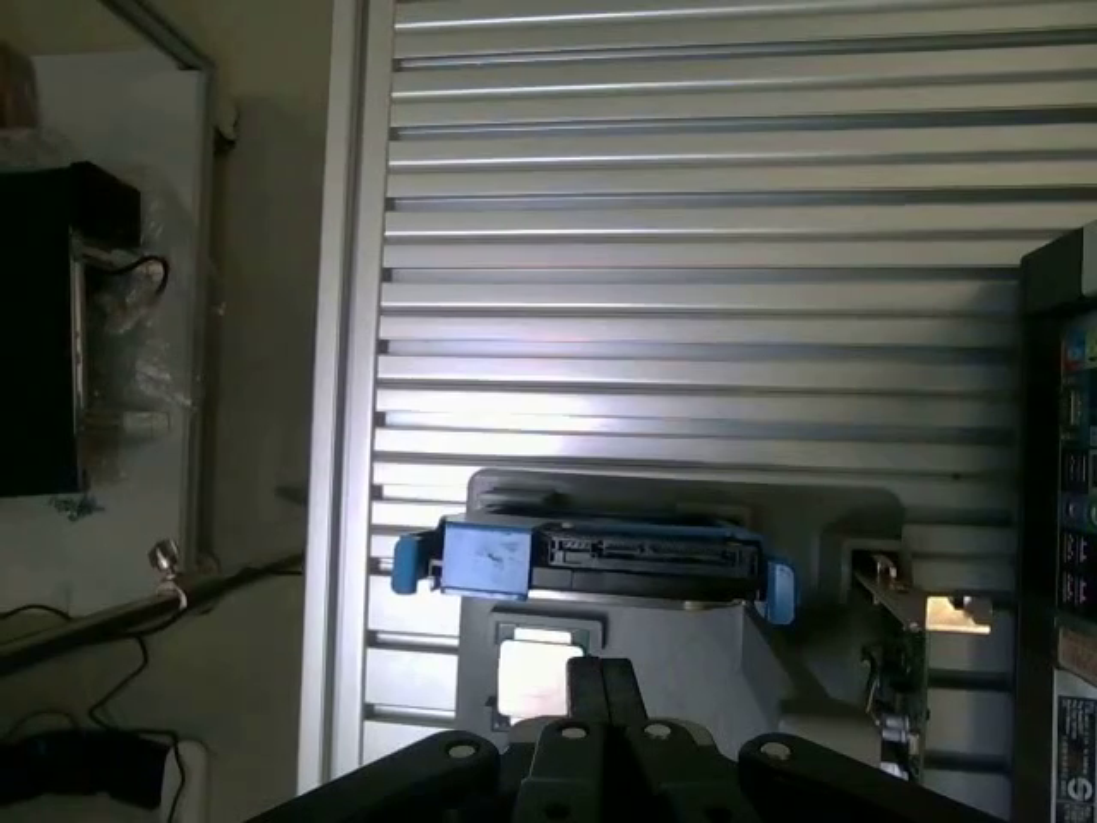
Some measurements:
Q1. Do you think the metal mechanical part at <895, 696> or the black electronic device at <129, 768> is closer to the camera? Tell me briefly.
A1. Closer: the metal mechanical part

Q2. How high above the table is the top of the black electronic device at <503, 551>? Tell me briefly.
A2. Its top is 6.6 inches up.

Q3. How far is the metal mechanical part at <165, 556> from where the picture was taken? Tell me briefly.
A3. It's about 45.9 inches away.

